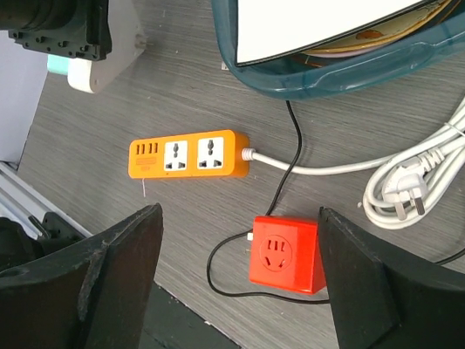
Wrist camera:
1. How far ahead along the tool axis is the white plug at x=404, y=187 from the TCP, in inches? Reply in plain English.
The along-axis distance from the fingertips to the white plug at x=404, y=187 works out to 3.3in.
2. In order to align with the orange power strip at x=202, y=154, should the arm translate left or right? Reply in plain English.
Relative to my fingers, the orange power strip at x=202, y=154 is on my left.
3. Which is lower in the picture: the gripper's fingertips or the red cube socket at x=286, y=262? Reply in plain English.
The red cube socket at x=286, y=262 is lower in the picture.
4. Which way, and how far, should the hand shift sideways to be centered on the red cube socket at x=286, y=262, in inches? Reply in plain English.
Taken left-right from the claw, the red cube socket at x=286, y=262 is located 1.5in right.
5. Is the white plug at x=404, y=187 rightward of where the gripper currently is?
yep
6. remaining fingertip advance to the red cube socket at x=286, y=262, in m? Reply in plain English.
Ignoring sideways offset, the red cube socket at x=286, y=262 is ahead of the fingertips along the approach axis by 0.046m.
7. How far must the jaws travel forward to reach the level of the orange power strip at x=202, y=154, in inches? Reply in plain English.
The orange power strip at x=202, y=154 lies ahead of the gripper tips, along the gripper axis, by 6.9in.
